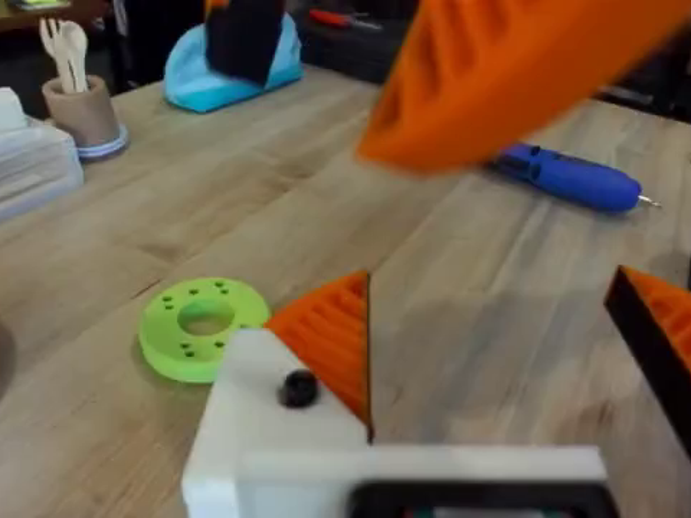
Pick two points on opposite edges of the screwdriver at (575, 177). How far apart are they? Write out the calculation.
Actual size ≈ 4.2 cm
Edge pixels: (569, 199), (581, 160)
Size in pixels = √((581 − 569)² + (199 − 160)²) = 41 px
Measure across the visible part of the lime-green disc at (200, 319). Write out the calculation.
Actual size ≈ 8.6 cm
Edge pixels: (156, 370), (235, 281)
Size in pixels = √((235 − 156)² + (370 − 281)²) = 119 px
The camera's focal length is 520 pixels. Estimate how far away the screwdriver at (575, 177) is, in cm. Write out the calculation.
Depth = focal length × actual size / size in pixels = 520 × 4.2 / 41 = 53.3 cm
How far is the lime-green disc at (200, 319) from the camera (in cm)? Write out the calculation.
Depth = focal length × actual size / size in pixels = 520 × 8.6 / 119 = 37.6 cm
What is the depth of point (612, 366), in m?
0.390
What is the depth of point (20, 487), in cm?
27.9
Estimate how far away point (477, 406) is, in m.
0.350
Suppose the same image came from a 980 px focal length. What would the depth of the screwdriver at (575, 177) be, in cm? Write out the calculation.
Depth = focal length × actual size / size in pixels = 980 × 4.2 / 41 = 100.4 cm
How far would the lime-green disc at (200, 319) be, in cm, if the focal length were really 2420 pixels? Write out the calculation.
Depth = focal length × actual size / size in pixels = 2420 × 8.6 / 119 = 174.9 cm
